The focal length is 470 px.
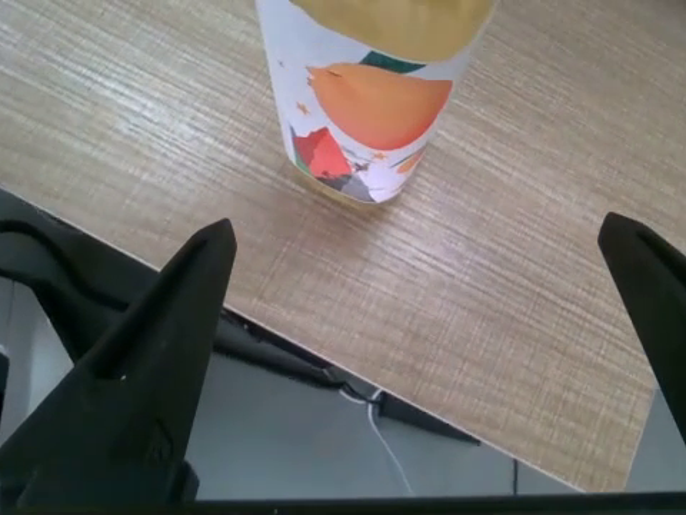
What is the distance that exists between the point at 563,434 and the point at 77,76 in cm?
30.0

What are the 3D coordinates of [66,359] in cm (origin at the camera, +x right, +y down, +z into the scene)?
(-38.2, 14.2, 67.5)

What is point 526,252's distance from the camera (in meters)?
0.239

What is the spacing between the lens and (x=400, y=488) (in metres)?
0.893

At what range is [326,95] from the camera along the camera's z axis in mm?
142

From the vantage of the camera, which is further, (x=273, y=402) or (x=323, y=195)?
(x=273, y=402)

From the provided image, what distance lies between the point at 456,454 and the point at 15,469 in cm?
95.5

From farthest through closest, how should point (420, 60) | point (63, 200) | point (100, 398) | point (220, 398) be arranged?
1. point (220, 398)
2. point (63, 200)
3. point (420, 60)
4. point (100, 398)

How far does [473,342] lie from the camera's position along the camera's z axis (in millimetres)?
228

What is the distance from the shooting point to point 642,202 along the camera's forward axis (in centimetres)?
24.8

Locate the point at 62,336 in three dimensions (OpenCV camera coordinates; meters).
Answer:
(-0.398, 0.113, 0.693)

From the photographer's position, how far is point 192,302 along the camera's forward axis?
0.322 ft

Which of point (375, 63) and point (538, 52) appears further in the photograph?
point (538, 52)

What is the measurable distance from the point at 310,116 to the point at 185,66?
12.2 cm

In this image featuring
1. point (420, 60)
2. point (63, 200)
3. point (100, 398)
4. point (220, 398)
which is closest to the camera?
point (100, 398)

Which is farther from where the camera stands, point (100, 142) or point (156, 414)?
point (100, 142)

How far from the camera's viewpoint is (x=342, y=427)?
0.910 m

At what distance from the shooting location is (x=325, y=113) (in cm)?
15.3

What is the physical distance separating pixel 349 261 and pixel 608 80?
0.187 meters

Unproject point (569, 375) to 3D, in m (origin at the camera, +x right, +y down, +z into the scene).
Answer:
(0.115, 0.060, 0.228)

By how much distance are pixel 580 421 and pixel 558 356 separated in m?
0.033

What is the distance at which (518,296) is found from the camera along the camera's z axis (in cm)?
23.4

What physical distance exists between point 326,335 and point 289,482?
0.767m
